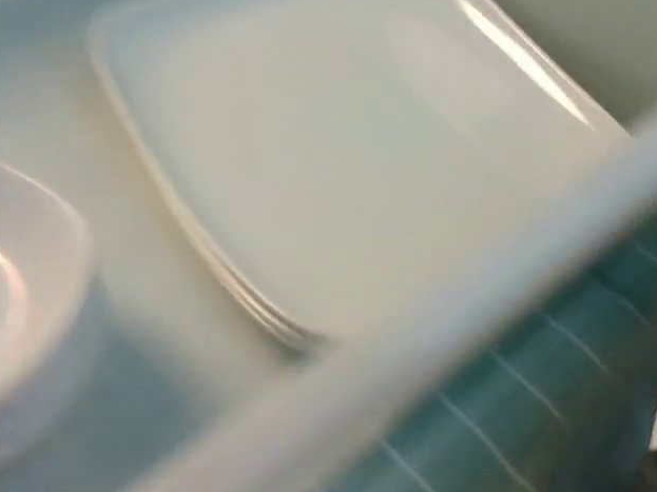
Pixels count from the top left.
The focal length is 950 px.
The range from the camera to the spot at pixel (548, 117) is 51.1 cm.
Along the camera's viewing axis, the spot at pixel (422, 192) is 48.0 cm out.
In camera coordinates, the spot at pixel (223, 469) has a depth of 27.0 cm.
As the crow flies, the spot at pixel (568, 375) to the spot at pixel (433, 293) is 17.9 cm.
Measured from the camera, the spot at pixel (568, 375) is 46.1 cm away.
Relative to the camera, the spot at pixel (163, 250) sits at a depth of 48.4 cm.
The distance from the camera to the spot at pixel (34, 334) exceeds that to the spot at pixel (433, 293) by 6.5 cm.
